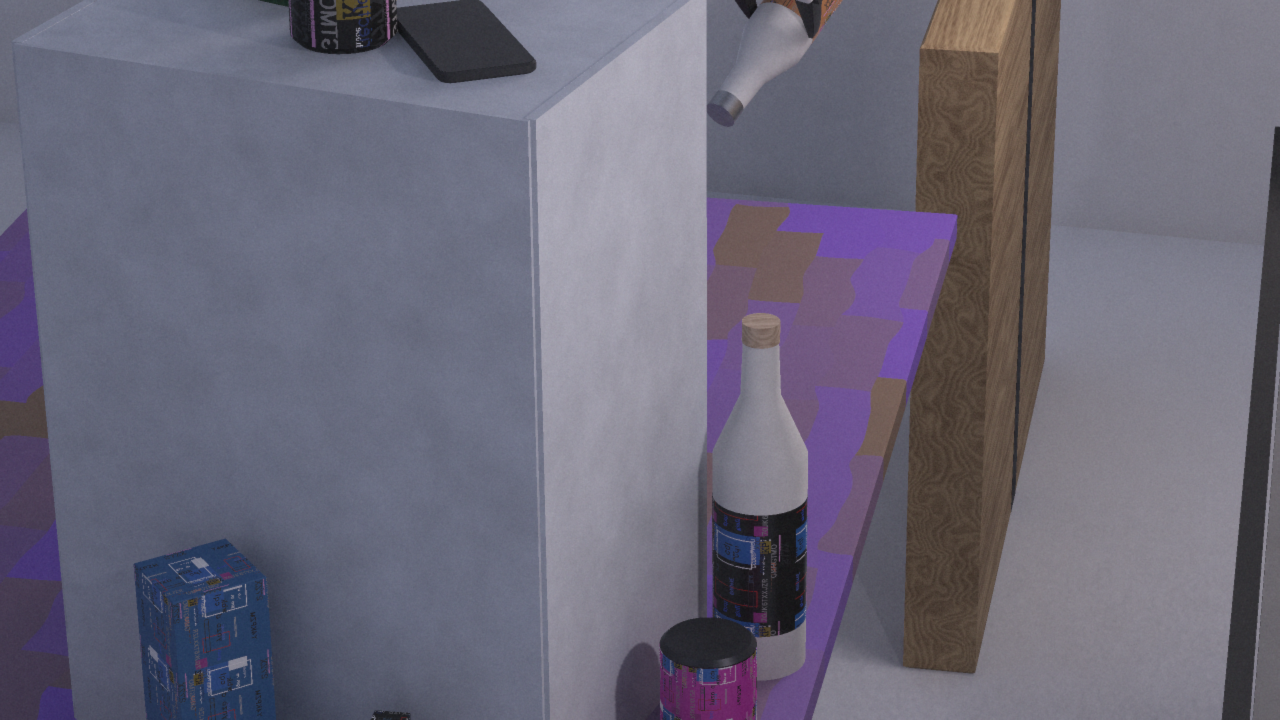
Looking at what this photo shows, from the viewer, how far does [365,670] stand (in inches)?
99.72

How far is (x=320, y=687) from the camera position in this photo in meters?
2.558

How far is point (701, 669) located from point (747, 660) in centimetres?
3.8

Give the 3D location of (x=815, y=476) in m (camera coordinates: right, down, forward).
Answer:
(0.158, 0.105, 3.049)

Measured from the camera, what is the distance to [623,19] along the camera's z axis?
2.471m

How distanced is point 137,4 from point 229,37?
0.107 meters

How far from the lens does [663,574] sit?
104.42 inches

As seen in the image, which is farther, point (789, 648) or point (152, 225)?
point (789, 648)

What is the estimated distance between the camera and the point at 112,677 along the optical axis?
2.640 m

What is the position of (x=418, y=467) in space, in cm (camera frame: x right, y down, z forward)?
(-16.0, 7.8, 243.7)

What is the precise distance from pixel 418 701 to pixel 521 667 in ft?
0.326

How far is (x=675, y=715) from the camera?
2.561m

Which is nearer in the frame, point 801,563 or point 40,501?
point 801,563

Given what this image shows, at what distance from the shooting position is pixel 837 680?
4.000m

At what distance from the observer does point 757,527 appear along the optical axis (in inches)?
104.85

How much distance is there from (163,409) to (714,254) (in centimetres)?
109.8

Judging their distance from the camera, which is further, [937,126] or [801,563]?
[937,126]
